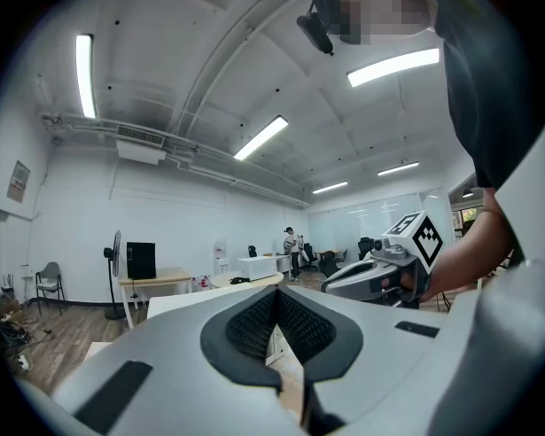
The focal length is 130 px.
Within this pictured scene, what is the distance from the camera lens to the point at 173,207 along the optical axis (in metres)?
2.520

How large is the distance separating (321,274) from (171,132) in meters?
5.721

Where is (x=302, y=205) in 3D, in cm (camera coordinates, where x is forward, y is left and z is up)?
(564.3, -129.5, 55.4)

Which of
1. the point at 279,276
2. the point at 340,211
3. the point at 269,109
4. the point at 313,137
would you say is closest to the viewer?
the point at 279,276

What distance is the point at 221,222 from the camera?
10.648 ft

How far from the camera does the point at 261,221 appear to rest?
415.4cm

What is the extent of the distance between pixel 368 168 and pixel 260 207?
4.170 metres

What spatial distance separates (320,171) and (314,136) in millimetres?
1621

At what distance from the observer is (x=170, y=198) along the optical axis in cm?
250.0

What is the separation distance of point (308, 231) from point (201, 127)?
5195 mm

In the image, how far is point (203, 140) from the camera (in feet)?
8.875

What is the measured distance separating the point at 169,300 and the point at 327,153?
442.5 centimetres

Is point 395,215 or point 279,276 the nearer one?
point 279,276

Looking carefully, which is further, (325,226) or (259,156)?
(325,226)

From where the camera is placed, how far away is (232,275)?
1.909 meters

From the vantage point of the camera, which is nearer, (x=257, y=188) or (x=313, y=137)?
(x=313, y=137)

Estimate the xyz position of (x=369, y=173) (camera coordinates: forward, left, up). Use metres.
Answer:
(4.217, -3.650, 1.687)

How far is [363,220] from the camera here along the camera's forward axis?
4210 millimetres

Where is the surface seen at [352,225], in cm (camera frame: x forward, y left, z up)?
(445.8, -291.7, -27.7)

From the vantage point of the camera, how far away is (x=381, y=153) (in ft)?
10.043

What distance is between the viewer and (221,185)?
11.190ft

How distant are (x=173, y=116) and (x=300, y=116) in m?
2.475

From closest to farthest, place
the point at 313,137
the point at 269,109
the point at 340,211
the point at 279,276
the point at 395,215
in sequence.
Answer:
the point at 279,276
the point at 269,109
the point at 313,137
the point at 395,215
the point at 340,211
